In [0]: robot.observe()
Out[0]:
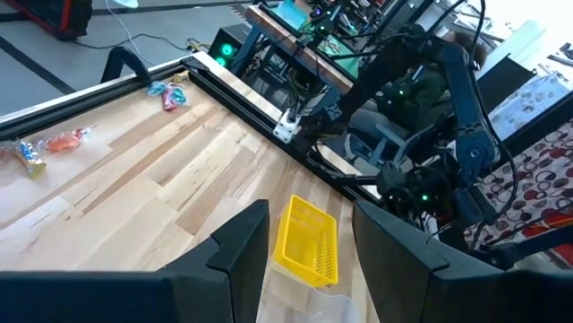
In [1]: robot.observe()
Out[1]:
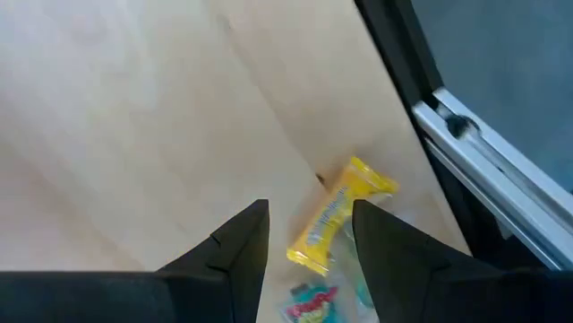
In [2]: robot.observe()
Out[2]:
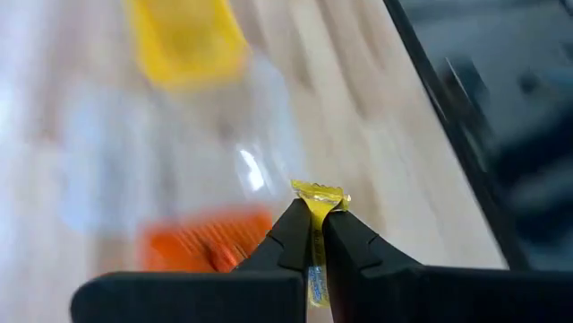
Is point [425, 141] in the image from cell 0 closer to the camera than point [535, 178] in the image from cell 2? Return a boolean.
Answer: false
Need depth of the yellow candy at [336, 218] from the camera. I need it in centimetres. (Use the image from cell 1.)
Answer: 14.2
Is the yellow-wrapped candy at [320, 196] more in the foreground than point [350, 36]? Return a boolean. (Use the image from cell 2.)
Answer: true
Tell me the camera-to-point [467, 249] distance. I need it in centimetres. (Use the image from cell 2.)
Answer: 29.0
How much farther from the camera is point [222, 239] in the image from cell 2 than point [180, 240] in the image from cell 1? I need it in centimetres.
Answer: 13.3
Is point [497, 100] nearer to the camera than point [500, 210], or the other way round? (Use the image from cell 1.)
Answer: point [500, 210]
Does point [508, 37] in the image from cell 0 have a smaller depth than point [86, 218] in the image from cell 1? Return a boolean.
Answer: false
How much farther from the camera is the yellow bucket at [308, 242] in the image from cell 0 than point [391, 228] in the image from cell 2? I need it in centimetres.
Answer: 29.0
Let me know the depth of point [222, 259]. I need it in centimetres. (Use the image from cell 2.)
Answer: 27.0
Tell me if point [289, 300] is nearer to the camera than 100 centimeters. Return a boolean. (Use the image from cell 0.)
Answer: true
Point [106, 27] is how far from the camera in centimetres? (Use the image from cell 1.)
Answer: 10.3
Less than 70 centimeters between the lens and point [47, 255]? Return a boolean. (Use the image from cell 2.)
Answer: true
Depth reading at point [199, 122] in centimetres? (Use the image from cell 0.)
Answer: 65.2
